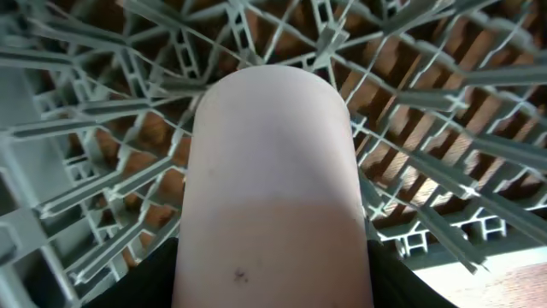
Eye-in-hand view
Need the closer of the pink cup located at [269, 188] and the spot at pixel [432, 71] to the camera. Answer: pink cup located at [269, 188]
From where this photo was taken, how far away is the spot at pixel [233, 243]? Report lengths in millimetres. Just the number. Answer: 71
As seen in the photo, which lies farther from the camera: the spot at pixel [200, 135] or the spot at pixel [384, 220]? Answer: spot at pixel [384, 220]
